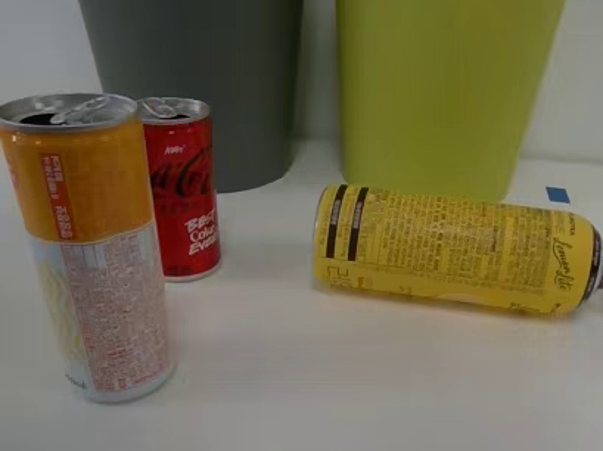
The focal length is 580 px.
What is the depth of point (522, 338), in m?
0.34
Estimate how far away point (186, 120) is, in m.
0.33
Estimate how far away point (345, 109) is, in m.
0.50
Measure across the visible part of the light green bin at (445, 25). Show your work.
Real span ~ 16.7 cm
Edges: (338, 21), (548, 47)
Span in the image = sqrt((548 - 338)**2 + (47 - 21)**2) = 212 px
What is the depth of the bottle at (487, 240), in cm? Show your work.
Real span ~ 5.9 cm
Edges: (480, 304), (492, 206)
Span in the image = sqrt((492 - 480)**2 + (304 - 206)**2) = 99 px
Distance = focal length * real span / span in the image = 580 * 5.9 / 99 = 34.6 cm
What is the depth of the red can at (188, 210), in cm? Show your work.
Real span ~ 11.2 cm
Edges: (172, 97), (198, 278)
Span in the image = sqrt((198 - 172)**2 + (278 - 97)**2) = 183 px
Distance = focal length * real span / span in the image = 580 * 11.2 / 183 = 35.5 cm
